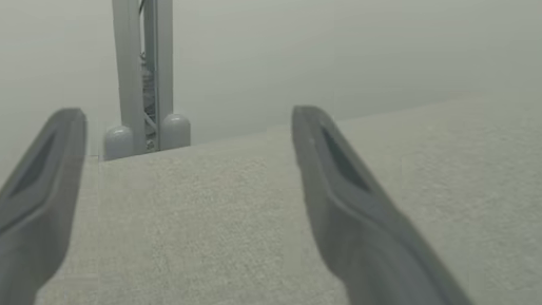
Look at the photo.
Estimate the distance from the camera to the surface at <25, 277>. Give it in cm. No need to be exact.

Around 7 cm.

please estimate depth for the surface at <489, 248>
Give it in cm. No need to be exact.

Around 31 cm.

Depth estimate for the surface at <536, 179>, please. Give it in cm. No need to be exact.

Around 38 cm.

